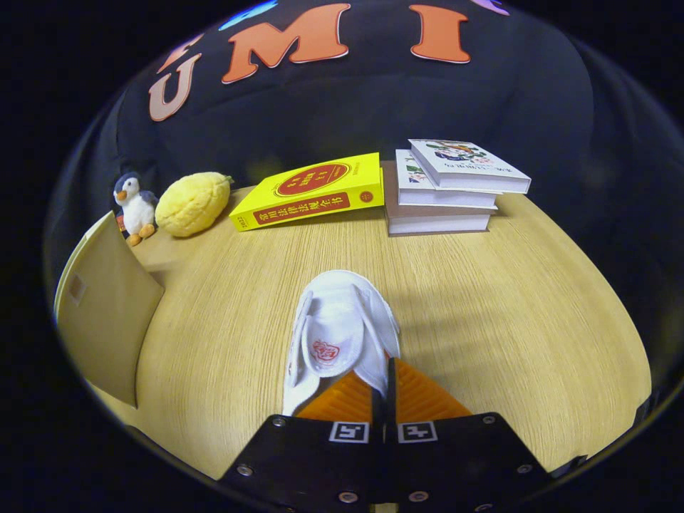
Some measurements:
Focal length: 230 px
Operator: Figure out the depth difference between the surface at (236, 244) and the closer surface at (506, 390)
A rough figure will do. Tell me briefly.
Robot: 246 millimetres, approximately.
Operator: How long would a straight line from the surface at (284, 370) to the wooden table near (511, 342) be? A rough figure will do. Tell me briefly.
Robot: Just about 212 millimetres.
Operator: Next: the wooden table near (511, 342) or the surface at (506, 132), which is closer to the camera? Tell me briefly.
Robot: Going with the wooden table near (511, 342).
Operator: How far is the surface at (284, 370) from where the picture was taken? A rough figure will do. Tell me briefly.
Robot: About 181 millimetres from the camera.
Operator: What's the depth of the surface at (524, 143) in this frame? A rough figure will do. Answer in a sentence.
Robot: Its depth is about 433 millimetres.
